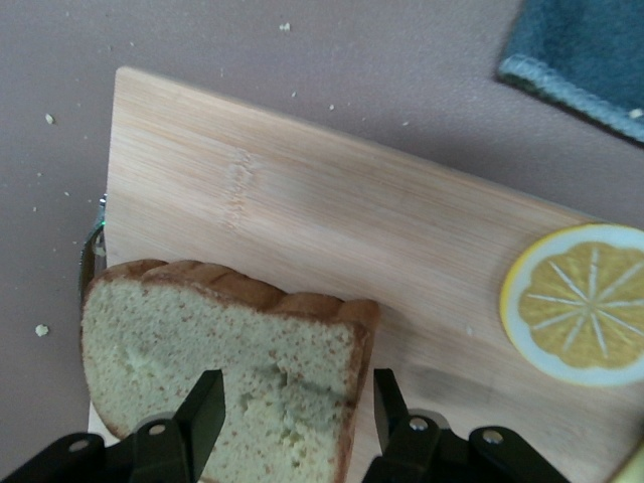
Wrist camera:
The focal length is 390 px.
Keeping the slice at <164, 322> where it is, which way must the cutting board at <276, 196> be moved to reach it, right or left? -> left
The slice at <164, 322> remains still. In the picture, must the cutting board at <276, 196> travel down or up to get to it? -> down
